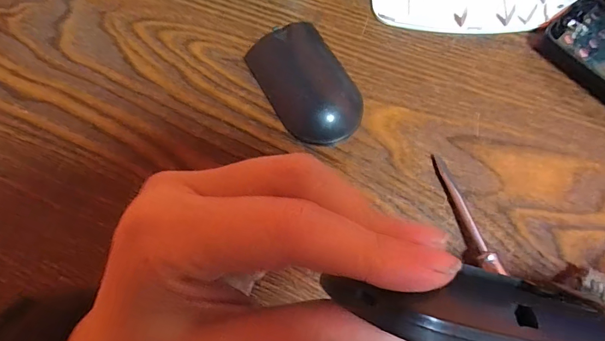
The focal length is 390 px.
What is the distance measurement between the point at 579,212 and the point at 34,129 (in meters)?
0.311

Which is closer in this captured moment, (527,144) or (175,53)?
(527,144)

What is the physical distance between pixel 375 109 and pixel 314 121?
0.037 meters

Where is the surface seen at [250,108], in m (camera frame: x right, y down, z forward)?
(-0.031, -0.037, 0.232)

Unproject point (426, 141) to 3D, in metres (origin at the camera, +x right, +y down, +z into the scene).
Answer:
(0.071, -0.016, 0.223)

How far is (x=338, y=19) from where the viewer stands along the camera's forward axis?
25.1 centimetres

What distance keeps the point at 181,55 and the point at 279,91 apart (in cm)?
6.8

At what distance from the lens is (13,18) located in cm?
24.9

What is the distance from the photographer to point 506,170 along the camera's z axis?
218 millimetres

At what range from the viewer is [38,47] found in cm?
24.2

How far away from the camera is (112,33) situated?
248mm

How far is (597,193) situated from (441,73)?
0.107 m

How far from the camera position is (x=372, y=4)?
0.830 ft

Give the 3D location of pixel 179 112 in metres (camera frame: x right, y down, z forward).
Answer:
(-0.073, -0.034, 0.231)

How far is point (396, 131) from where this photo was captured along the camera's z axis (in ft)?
0.741

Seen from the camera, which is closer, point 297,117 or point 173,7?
point 297,117

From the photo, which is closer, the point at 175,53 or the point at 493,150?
the point at 493,150

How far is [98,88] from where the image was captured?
235mm

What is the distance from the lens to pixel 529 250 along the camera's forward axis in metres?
0.203

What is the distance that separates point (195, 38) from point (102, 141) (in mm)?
85

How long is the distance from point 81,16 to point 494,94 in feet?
0.868
